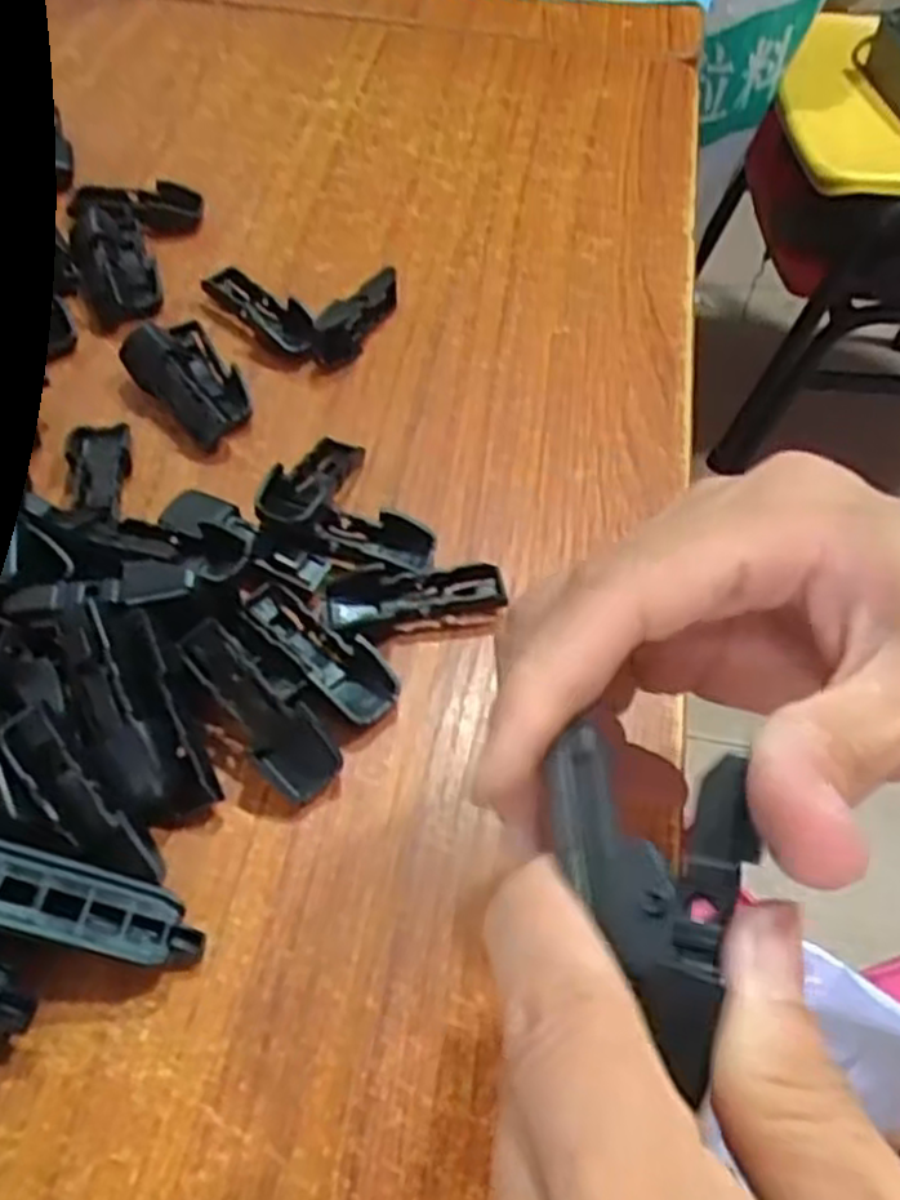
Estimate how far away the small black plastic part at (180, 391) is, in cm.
31.7
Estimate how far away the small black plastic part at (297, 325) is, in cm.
34.9
